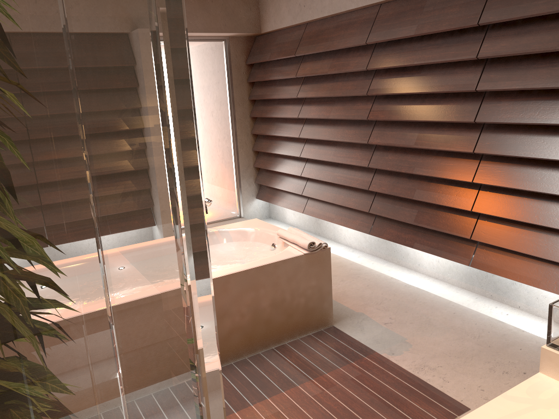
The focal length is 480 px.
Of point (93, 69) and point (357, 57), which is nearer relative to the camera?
point (93, 69)

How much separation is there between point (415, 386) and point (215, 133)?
369 cm

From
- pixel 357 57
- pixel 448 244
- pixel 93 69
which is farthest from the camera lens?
pixel 357 57

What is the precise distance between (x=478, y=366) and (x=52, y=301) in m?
2.53

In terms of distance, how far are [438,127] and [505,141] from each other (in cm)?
53

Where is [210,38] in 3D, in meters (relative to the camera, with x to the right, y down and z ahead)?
(-0.72, -1.79, 5.06)

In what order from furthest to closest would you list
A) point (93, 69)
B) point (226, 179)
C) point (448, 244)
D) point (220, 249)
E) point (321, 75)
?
point (226, 179) > point (321, 75) > point (448, 244) > point (220, 249) > point (93, 69)

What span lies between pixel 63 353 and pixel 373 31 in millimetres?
3725

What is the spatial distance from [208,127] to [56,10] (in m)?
5.08

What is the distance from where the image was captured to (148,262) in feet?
1.07

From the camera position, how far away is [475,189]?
3152 millimetres

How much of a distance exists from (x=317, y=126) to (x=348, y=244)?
1141mm

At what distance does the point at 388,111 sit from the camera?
364 centimetres

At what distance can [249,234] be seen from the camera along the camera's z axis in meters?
3.33

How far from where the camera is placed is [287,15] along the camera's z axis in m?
4.61

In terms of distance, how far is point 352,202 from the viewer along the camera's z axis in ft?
13.7

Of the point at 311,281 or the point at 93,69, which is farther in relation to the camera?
the point at 311,281

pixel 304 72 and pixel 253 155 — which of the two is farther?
pixel 253 155

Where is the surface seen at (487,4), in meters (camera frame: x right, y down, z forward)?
(1.22, -1.21, 2.84)

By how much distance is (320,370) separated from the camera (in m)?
2.48

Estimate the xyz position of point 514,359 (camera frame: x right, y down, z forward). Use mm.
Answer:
(1200, 768, 2473)

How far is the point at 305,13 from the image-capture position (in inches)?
172

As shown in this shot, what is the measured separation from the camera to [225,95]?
529cm
